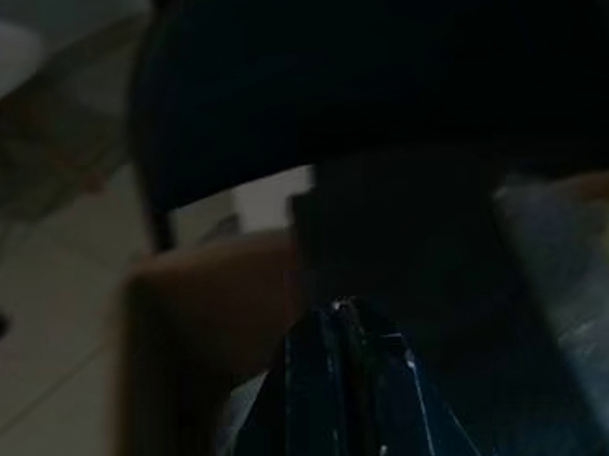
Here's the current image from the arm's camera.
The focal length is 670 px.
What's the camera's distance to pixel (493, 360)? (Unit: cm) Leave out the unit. 40.7
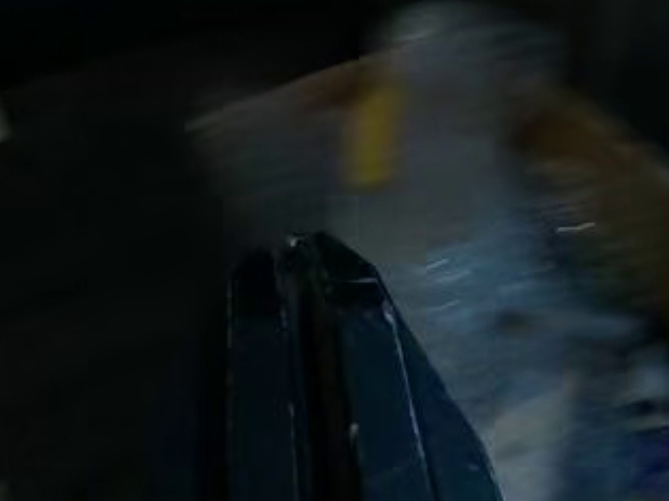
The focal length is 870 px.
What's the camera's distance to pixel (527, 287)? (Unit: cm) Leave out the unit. 46.1
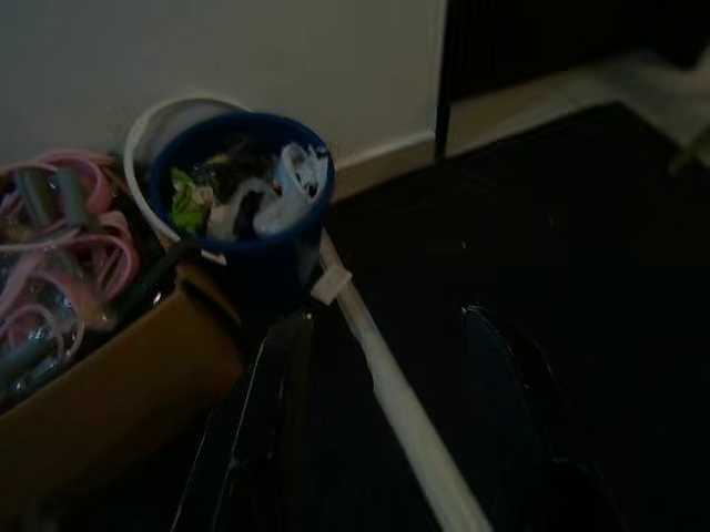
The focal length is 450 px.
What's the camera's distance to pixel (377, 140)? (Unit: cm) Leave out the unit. 104.6
